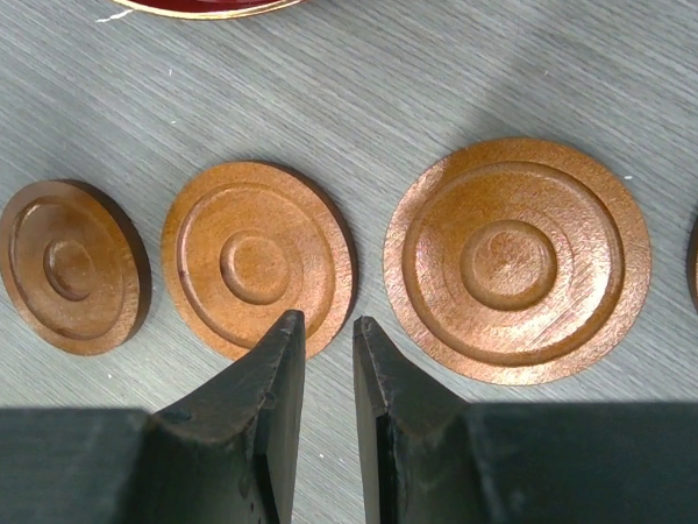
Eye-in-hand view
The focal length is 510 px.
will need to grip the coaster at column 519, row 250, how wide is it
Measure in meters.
0.107 meters

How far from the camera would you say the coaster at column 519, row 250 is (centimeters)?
21.7 centimeters

